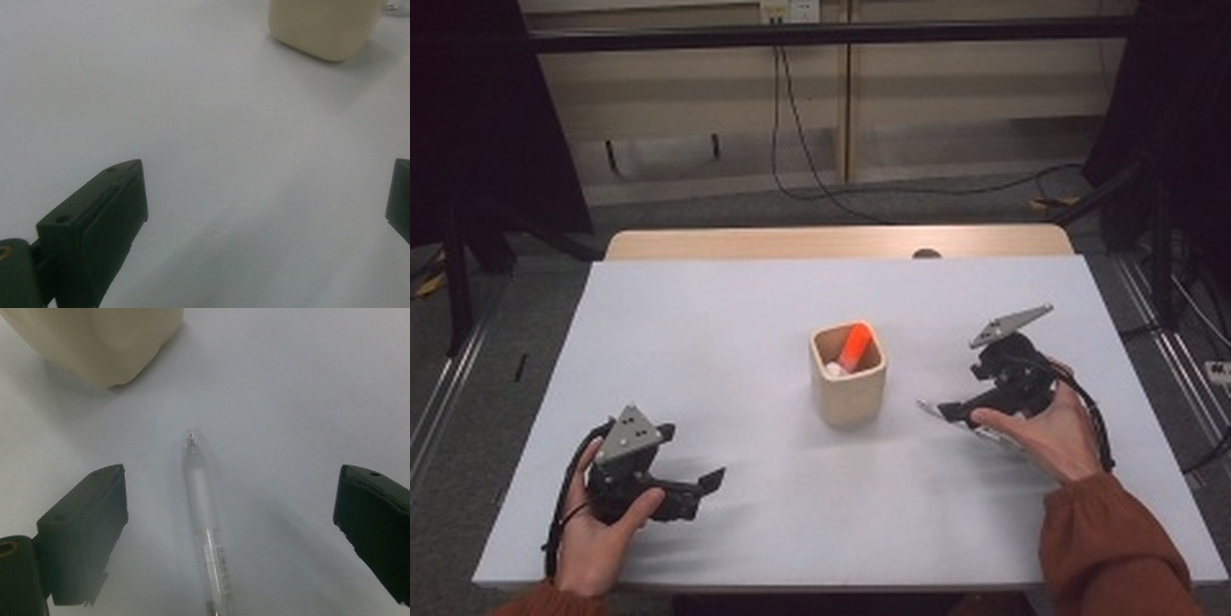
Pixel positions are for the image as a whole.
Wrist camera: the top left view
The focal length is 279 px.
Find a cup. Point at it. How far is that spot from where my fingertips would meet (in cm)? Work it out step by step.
Where the fingertips would meet: pixel (263, 172), depth ≈ 11.4 cm
Cup: pixel (326, 24), depth ≈ 20.2 cm
Ahead = object depth − fingertip depth = 20.2 − 11.4 = 8.8 cm
Right of the fingertips ≈ 5.3 cm
Down from the fingertips ≈ -10.2 cm
Total distance = √(ahead² + right² + down²) = √(8.8² + 5.3² + (-10.2)²) = 14.5 cm
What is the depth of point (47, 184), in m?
0.149
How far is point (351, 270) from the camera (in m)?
0.132
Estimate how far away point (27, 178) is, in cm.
15.0
